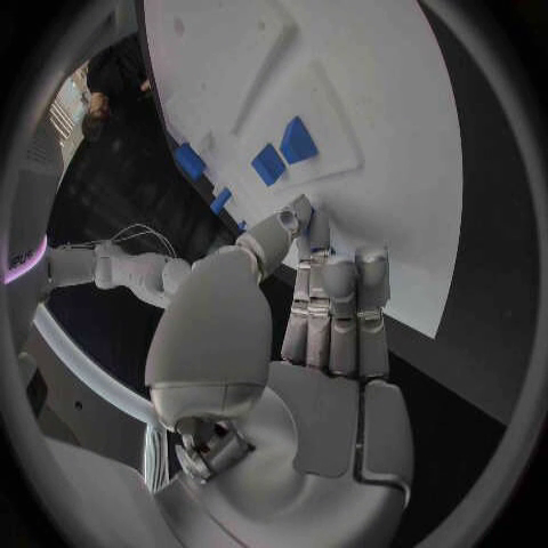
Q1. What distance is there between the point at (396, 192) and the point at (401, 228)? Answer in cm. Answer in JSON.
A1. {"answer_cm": 2.4}

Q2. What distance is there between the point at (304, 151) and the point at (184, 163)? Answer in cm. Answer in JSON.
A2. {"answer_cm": 25.8}

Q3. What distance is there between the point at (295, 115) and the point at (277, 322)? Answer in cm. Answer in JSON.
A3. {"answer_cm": 83.2}

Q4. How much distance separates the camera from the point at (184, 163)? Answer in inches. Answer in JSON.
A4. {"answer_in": 8.9}

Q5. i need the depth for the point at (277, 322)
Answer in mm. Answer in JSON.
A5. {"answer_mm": 850}

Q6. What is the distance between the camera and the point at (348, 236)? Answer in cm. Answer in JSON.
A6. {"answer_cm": 13.0}

